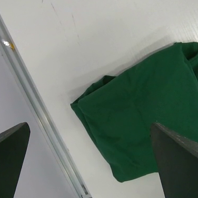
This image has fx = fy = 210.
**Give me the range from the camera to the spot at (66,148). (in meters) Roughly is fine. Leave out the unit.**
0.48

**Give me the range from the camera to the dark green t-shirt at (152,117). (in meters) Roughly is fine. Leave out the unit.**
0.37

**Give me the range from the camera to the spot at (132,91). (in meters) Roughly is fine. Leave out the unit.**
0.37

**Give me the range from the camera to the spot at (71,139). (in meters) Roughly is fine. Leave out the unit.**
0.46

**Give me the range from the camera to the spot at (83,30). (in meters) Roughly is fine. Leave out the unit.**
0.41

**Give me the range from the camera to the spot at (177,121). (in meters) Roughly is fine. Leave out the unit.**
0.36

